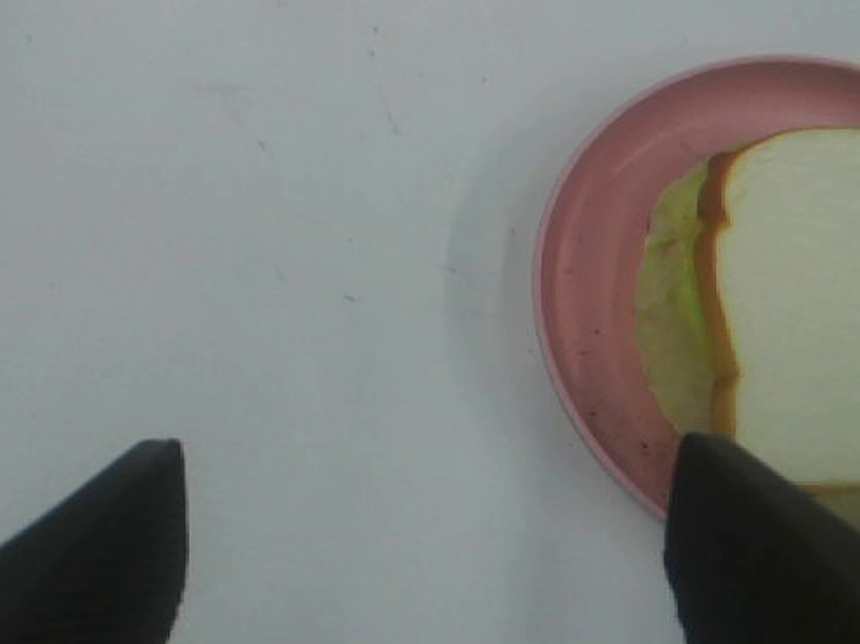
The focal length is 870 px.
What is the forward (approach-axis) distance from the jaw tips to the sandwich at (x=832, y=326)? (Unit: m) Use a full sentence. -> Depth-wise, along the approach, the sandwich at (x=832, y=326) lies in front of the fingers by 0.173 m.
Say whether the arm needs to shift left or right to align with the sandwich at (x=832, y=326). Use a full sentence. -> To reach the sandwich at (x=832, y=326), the hand has to go right.
